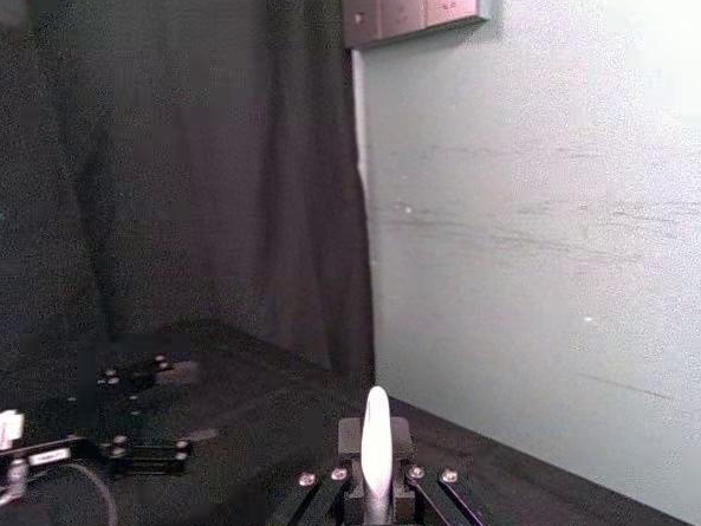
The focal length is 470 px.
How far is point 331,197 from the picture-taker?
894 millimetres

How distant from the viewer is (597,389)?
0.71 metres

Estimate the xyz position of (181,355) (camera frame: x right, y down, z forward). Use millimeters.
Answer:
(-263, 143, 718)

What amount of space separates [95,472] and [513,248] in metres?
0.63

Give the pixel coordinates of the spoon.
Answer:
(375,429)

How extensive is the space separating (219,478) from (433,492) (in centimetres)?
38.2

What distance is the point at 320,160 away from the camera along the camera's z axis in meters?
0.87

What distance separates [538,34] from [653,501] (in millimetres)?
696

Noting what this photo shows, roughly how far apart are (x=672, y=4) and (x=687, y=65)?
0.07 metres

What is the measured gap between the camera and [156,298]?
0.82 meters

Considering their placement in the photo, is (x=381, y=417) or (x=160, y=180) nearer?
(x=381, y=417)

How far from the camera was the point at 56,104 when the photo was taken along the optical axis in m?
0.65

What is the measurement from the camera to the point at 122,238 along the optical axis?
2.487 feet

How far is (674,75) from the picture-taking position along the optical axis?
55.9 cm

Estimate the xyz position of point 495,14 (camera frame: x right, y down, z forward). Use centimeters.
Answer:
(21.3, -36.5, 67.9)

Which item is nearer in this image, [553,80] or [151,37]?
[553,80]

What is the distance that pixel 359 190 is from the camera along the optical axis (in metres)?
0.90

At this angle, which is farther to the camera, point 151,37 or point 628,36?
point 151,37
